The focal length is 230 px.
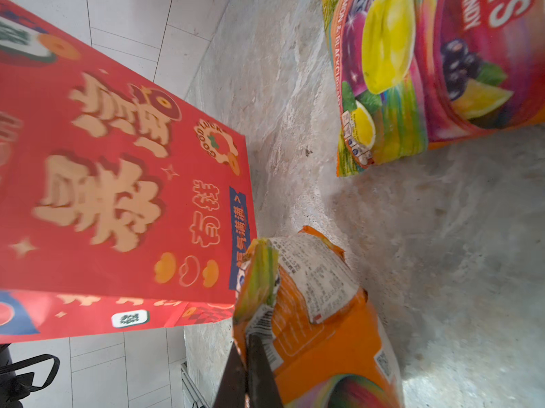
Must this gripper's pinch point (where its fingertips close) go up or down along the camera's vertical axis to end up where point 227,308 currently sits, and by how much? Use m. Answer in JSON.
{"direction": "down", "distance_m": 0.034}

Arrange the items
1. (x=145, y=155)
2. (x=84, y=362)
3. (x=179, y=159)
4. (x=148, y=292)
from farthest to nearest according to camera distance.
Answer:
(x=84, y=362)
(x=179, y=159)
(x=145, y=155)
(x=148, y=292)

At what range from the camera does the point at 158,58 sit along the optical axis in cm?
48.2

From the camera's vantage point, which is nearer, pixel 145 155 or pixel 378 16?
pixel 378 16

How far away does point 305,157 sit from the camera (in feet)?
0.804

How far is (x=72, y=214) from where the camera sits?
0.130 meters

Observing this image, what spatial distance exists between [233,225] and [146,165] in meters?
0.097

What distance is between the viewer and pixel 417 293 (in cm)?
16.4

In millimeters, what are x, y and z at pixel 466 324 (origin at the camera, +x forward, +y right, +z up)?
(144, 113, -66)

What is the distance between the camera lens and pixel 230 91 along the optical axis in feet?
1.223

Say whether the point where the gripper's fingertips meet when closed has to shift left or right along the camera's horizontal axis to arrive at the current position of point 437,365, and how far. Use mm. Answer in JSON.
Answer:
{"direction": "right", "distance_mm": 117}

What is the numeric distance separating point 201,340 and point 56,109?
0.537 metres

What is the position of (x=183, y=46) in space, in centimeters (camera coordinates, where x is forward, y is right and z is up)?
(46.6, -18.4, 29.8)

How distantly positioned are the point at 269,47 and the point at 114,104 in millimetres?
193

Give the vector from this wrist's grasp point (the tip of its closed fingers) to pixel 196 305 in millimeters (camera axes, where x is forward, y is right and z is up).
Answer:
(88, -51, -22)

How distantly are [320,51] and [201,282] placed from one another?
0.223 metres

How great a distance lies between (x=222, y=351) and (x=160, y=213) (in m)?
0.368

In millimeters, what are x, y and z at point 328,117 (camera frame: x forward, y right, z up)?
(222, 50, 73)

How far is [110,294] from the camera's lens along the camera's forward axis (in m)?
0.132

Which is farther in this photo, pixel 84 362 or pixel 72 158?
pixel 84 362

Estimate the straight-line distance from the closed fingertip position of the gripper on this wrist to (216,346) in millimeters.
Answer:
439

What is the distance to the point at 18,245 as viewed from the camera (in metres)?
0.108

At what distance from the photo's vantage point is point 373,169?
0.189 m

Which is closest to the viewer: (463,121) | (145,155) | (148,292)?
(463,121)

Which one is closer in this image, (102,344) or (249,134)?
(249,134)

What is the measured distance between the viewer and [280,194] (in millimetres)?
278

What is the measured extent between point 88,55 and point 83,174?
108 mm
